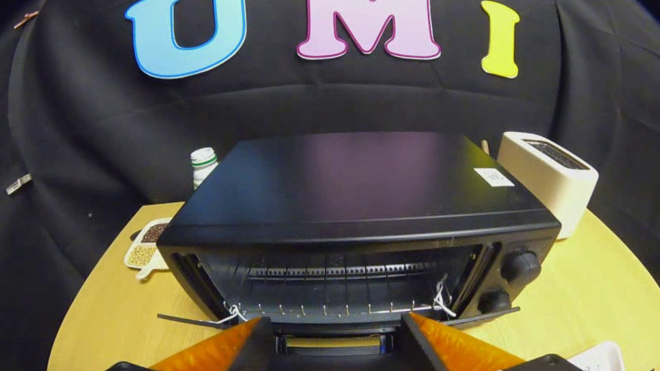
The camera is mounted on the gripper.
the toaster oven @ 357,233 camera range (meters) ... 0.174
the small flat tray @ 145,246 distance from viewpoint (meters) ... 0.431
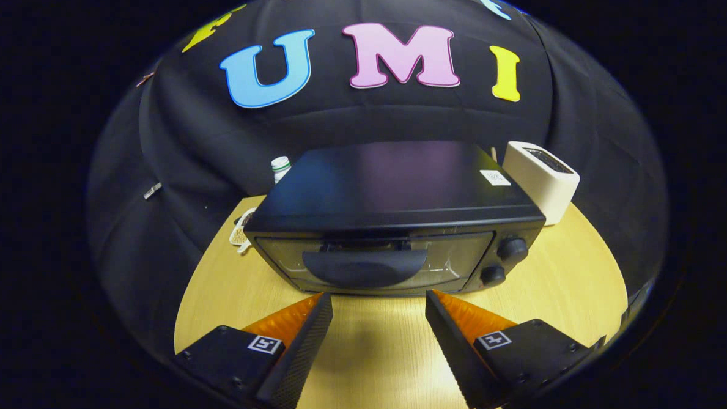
the toaster oven @ 395,219 camera range (meters) ... 0.162
pixel 481,259 distance from viewpoint (meters) ... 0.178
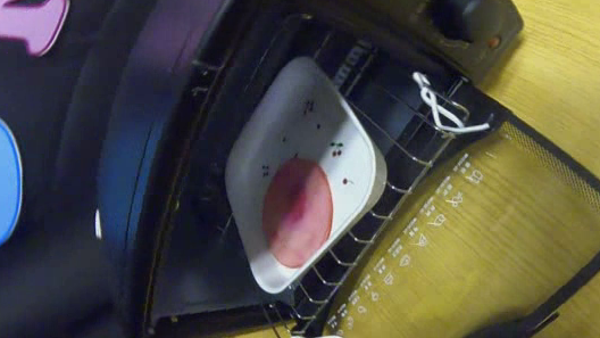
pixel 522,205 camera range (meters) ... 0.217
pixel 391,25 distance from viewpoint (meters) ... 0.169
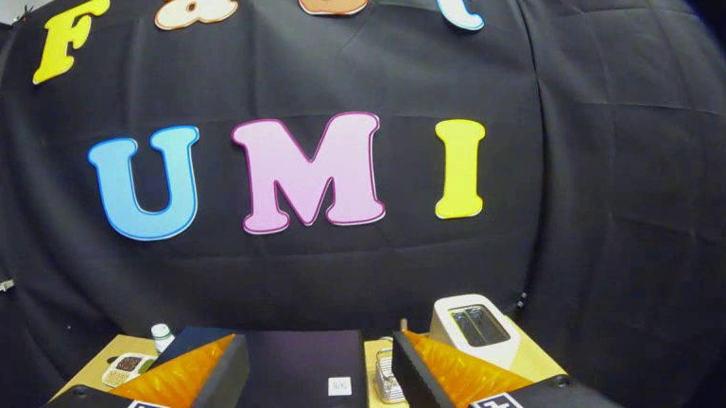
pixel 237,128 camera range (meters) ... 0.726
the white slot toaster @ 475,328 distance from viewpoint (meters) ... 0.471
